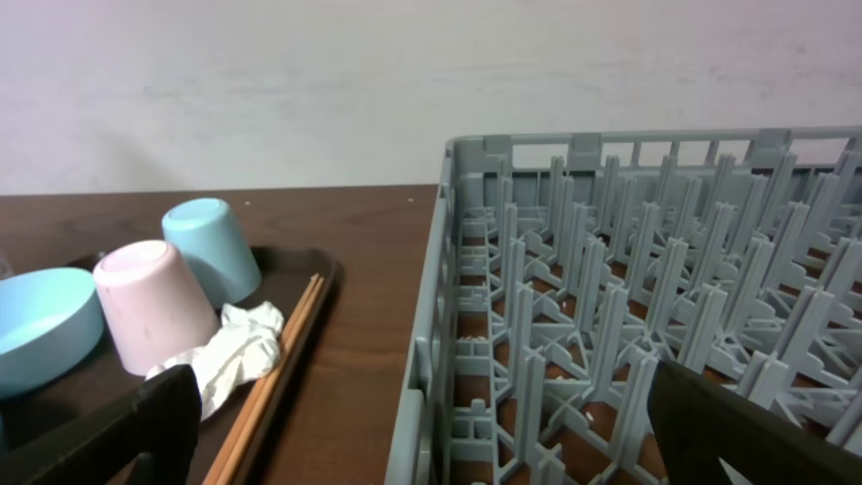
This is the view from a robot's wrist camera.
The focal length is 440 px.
You're trying to reach the pale pink cup near (159, 315). Move left or right?
Left

You're trying to reach the light-blue bowl near (51, 291). Move left or right?
Left

You're trying to reach the light-blue cup near (202, 229). Move left or right?
Left

how far is the light-blue bowl near (51, 291) in front of gripper along the direction its pointing
0.255 metres

Measured only along the gripper's pointing direction, how far away from the fingertips is the light-blue cup near (202, 229)?
0.264 metres

would 0.12 metres of forward travel leave the gripper short of the pale pink cup near (159, 315)
Yes

